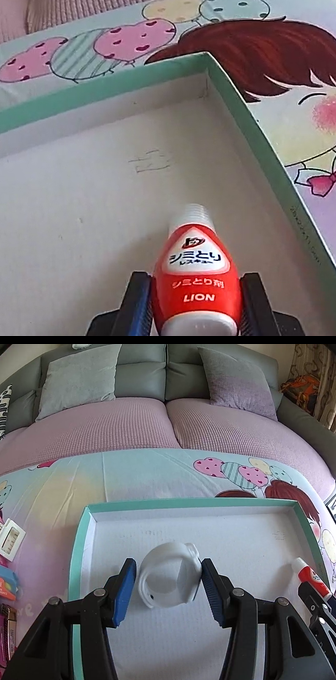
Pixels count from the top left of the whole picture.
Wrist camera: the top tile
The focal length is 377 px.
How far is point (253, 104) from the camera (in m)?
0.209
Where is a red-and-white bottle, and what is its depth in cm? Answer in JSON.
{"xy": [198, 292], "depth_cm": 10.4}
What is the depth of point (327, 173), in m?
0.176
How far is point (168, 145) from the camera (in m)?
0.199
